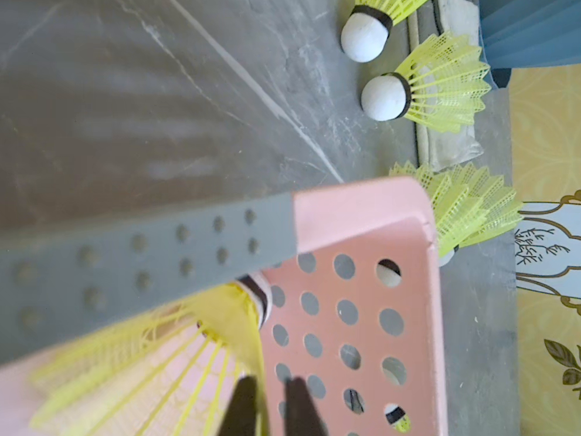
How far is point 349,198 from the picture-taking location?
8.5 centimetres

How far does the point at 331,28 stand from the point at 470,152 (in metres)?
0.23

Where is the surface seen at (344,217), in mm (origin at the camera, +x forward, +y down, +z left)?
(84, -1, -11)

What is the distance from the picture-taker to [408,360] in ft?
0.43

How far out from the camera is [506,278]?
1.743 feet

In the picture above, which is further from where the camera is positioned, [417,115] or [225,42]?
[417,115]

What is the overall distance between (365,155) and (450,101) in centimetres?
6.3

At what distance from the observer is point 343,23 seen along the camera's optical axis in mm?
231

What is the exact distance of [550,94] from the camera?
57.3 cm

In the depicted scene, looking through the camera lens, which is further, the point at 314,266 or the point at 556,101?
the point at 556,101

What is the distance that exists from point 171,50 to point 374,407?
5.49 inches

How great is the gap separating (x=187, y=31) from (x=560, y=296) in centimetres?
65.1

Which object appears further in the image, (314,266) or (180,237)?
(314,266)

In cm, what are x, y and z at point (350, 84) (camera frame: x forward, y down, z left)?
(23.8, -7.8, -3.6)

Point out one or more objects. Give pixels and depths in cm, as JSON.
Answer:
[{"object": "perforated wall", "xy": [369, 226], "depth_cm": 9.3}]

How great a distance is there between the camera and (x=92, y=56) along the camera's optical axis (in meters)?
0.12

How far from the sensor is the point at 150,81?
0.441 feet

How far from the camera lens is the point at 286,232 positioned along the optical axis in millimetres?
70
